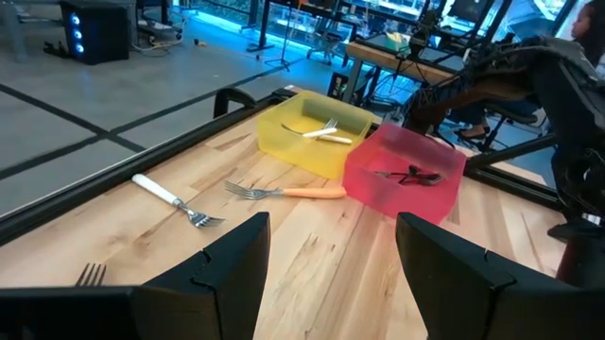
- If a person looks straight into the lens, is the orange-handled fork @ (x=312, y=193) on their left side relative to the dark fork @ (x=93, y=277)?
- Yes.
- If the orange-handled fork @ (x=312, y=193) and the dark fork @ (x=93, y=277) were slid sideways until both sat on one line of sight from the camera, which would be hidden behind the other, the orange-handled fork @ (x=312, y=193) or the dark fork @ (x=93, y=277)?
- The orange-handled fork.
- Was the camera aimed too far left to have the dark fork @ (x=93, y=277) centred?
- No.
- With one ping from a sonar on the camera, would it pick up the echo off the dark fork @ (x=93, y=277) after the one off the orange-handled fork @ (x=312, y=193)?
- No.
